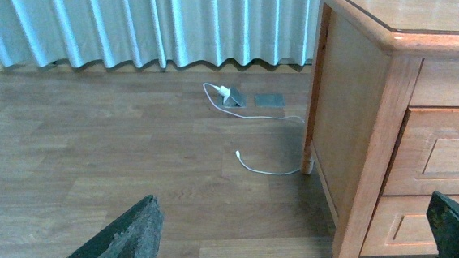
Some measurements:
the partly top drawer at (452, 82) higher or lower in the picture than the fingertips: higher
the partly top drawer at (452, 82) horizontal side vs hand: right
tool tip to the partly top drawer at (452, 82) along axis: 12 in
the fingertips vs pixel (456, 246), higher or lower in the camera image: higher
